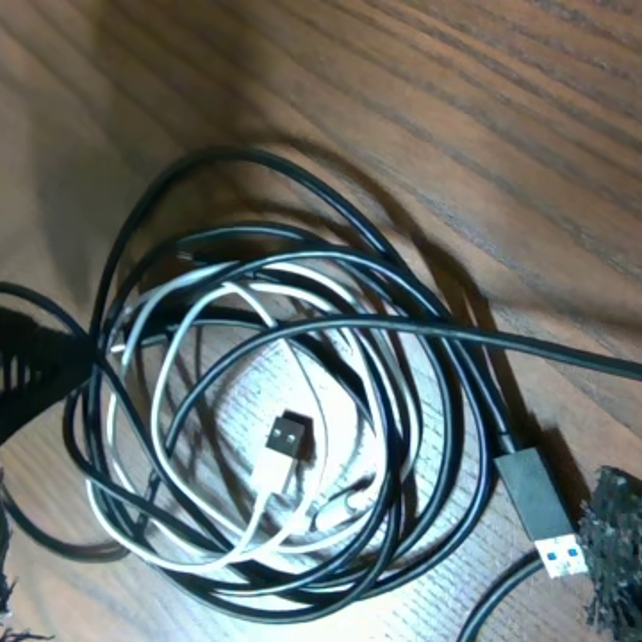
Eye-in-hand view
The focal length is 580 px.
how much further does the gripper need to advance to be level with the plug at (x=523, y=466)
about 6.5 cm
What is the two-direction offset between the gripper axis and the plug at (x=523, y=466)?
right: 6.9 cm, down: 3.9 cm
